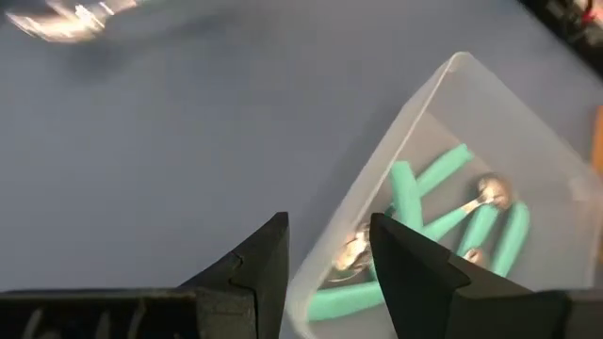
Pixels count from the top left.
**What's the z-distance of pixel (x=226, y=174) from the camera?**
22.5 centimeters

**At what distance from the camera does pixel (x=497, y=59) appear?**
37.9 centimeters

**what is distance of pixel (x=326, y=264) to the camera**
17.2 centimeters

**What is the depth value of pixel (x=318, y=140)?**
25.8 centimeters

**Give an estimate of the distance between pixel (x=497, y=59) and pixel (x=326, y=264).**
36.6 centimeters

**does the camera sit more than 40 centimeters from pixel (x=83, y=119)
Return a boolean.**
False

